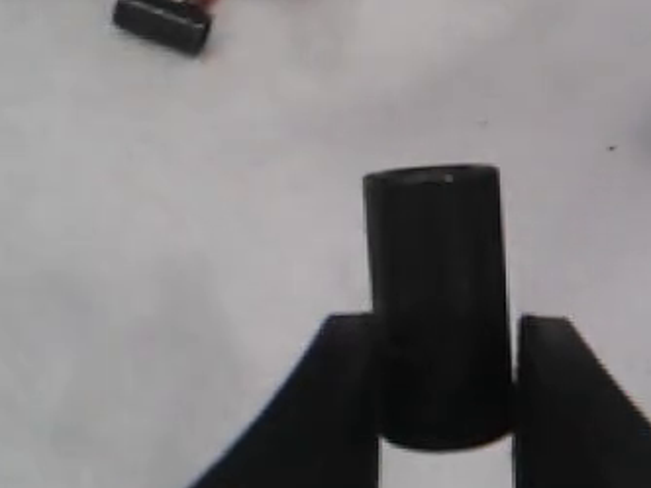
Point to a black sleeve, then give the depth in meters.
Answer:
[440, 289], 0.117 meters

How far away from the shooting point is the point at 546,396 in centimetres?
9.5

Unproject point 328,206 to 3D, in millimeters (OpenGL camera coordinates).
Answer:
(1, 15, -386)

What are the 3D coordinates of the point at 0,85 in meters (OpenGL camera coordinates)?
(-0.124, 0.062, -0.388)

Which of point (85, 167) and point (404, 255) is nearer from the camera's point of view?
point (404, 255)

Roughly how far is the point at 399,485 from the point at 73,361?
123mm

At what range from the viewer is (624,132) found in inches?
16.61

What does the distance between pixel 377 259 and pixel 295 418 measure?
0.106 ft

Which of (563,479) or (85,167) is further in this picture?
(85,167)

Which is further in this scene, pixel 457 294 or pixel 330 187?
pixel 330 187

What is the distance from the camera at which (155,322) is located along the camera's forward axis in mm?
358

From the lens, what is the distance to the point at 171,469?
0.341 meters

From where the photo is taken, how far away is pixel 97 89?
395 mm

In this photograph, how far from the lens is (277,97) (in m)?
0.406

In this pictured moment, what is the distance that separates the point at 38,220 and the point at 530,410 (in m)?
0.294

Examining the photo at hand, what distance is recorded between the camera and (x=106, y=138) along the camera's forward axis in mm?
387

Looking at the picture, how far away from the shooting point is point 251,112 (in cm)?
40.0

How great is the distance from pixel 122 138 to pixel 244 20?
77 mm
